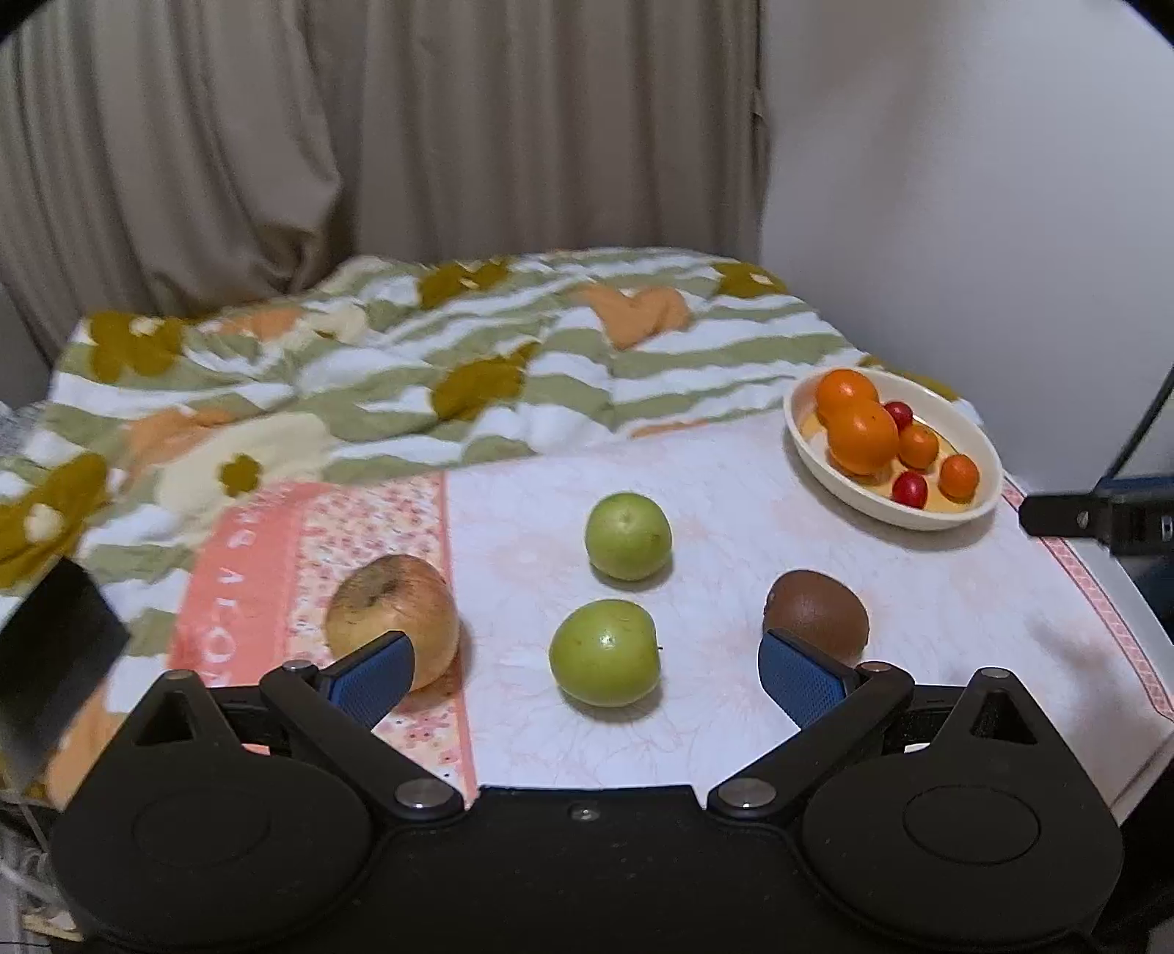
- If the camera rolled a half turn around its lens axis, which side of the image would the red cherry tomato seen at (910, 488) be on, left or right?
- Left
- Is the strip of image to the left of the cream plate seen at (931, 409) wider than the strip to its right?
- Yes
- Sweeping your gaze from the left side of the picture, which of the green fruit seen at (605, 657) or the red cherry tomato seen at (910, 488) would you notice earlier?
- The green fruit
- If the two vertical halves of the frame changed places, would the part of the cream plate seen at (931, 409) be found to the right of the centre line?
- No
